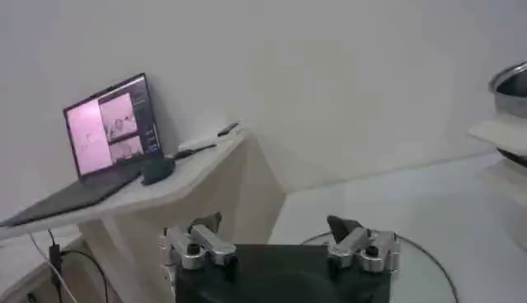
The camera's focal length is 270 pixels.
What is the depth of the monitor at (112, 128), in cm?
85.0
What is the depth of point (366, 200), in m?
0.597
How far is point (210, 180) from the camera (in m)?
0.850
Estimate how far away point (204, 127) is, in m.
0.796
